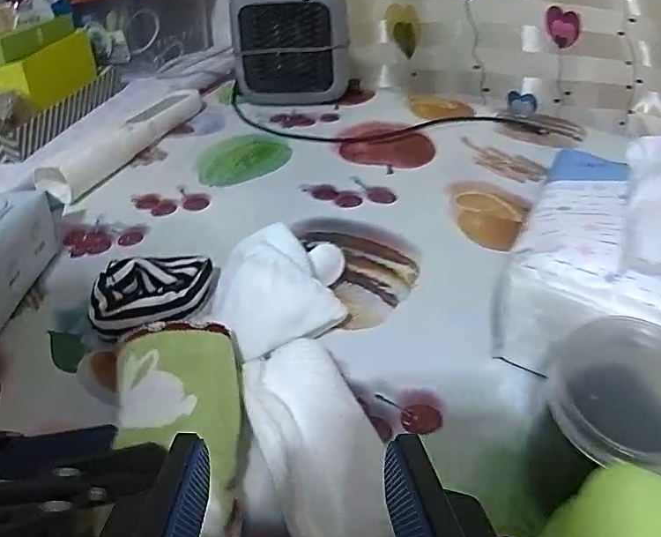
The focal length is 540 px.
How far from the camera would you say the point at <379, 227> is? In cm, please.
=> 36.1 cm.
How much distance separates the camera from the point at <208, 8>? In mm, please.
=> 792 mm.
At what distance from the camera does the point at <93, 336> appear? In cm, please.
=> 29.2 cm.
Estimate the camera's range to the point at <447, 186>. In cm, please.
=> 40.4 cm.
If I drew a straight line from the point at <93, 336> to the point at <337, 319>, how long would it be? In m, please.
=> 0.142 m.
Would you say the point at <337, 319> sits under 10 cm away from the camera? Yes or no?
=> No.
